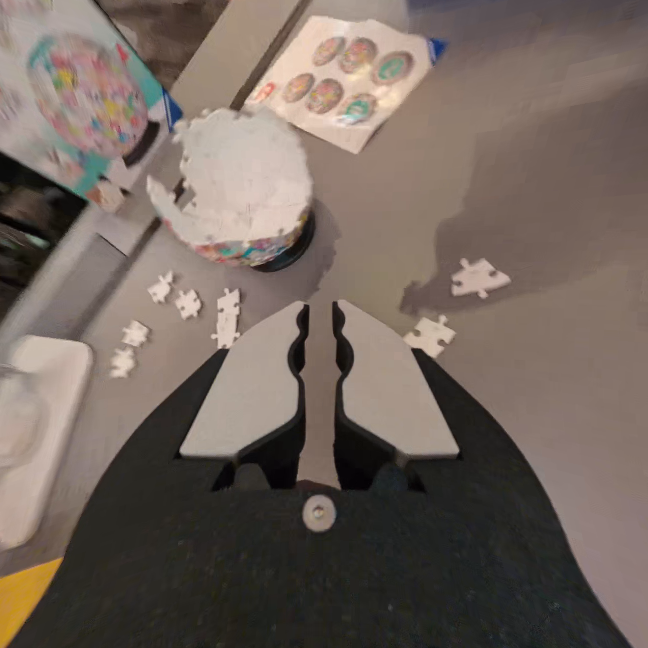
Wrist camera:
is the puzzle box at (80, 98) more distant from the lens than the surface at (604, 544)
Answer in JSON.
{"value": true}

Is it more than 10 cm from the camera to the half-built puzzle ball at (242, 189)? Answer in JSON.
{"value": true}

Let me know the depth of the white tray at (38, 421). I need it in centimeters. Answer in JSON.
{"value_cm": 32.8}

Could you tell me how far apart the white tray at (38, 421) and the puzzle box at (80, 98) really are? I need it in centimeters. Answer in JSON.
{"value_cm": 39.1}

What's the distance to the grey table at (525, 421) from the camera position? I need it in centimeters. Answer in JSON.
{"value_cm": 18.3}

